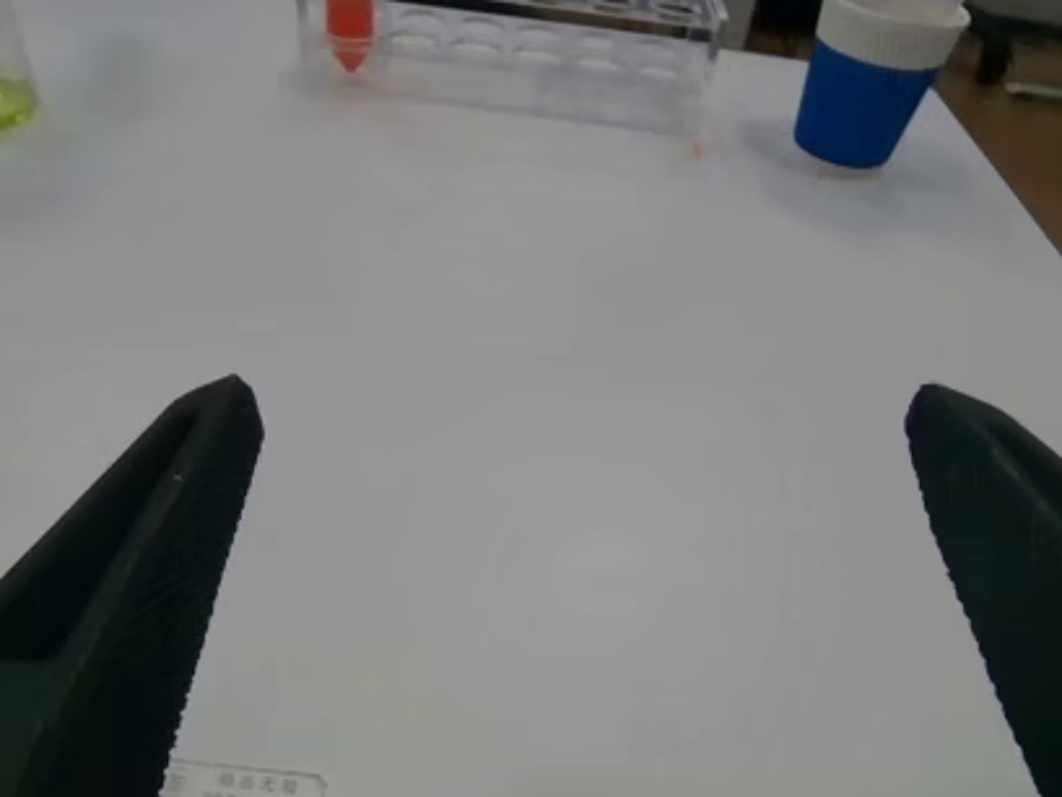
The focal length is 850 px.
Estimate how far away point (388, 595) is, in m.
0.262
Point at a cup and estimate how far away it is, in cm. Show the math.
Position in the image: (881, 45)
Edge pixels: (814, 62), (928, 86)
Span in the image = sqrt((928 - 814)^2 + (86 - 62)^2) = 116 px
True span: about 6.3 cm
Depth = focal length * true span / span in the image = 850 * 6.3 / 116 = 46.2 cm
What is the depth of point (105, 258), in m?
0.365
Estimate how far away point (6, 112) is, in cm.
42.4
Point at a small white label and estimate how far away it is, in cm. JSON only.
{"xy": [206, 787], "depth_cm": 21.4}
